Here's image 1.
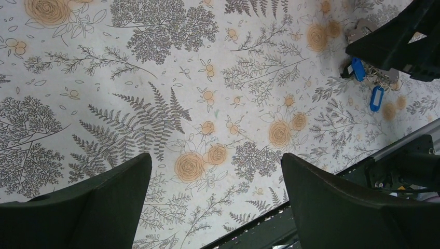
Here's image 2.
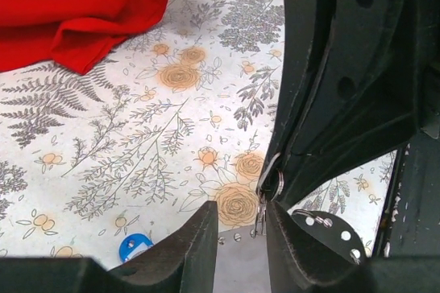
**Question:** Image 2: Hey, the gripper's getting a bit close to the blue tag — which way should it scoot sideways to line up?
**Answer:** left

